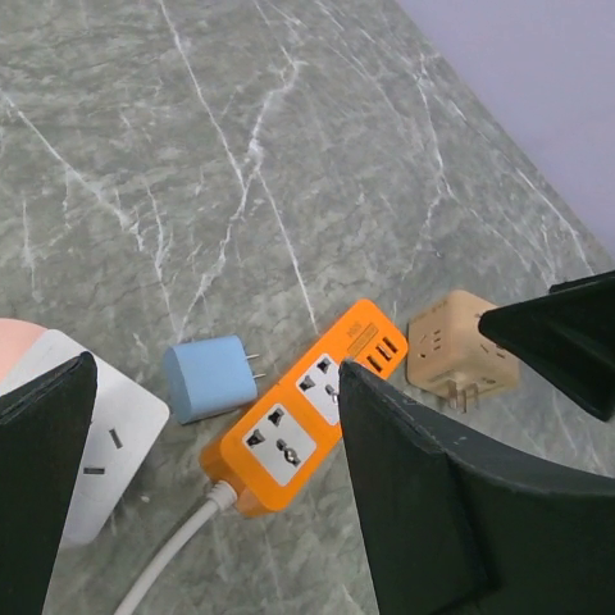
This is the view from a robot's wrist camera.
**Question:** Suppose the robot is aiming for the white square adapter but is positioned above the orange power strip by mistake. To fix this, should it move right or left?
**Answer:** left

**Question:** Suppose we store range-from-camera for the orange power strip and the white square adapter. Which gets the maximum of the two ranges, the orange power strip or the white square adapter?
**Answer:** the orange power strip

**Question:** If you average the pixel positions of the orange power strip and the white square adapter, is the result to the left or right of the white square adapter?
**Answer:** right

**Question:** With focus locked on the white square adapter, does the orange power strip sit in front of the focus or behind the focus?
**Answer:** behind the focus

